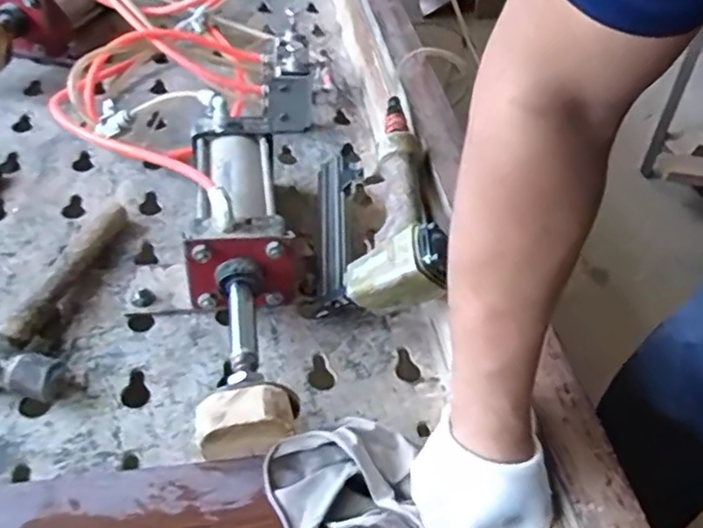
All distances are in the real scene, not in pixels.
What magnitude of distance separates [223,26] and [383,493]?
0.837 m

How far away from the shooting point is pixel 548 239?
0.366 meters

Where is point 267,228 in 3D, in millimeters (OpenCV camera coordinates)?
(-82, -35, 618)

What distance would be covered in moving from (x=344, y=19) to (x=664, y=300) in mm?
1170

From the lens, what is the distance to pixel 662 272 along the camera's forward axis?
5.643 feet

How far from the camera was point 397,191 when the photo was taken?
0.648 m

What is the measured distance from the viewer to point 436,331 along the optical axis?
0.677m

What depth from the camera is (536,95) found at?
317mm

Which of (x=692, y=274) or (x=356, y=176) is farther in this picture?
(x=692, y=274)

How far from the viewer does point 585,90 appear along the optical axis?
1.012 ft

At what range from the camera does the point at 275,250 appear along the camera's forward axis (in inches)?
23.97

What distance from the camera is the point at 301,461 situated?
515 mm

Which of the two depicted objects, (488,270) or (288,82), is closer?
(488,270)

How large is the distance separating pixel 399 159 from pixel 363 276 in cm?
14.1

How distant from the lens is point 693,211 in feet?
5.546

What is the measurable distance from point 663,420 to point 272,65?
677mm

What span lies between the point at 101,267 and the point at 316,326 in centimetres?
24.8

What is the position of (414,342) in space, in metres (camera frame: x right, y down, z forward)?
(0.067, 0.082, 0.665)

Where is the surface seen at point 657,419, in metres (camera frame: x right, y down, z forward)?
(0.327, 0.166, 0.676)

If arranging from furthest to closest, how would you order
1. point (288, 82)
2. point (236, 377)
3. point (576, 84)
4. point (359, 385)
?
point (288, 82) > point (359, 385) > point (236, 377) > point (576, 84)

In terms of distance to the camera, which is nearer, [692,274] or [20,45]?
[20,45]

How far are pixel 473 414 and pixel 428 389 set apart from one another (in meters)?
0.203

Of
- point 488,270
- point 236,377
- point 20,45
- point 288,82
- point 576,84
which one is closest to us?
point 576,84
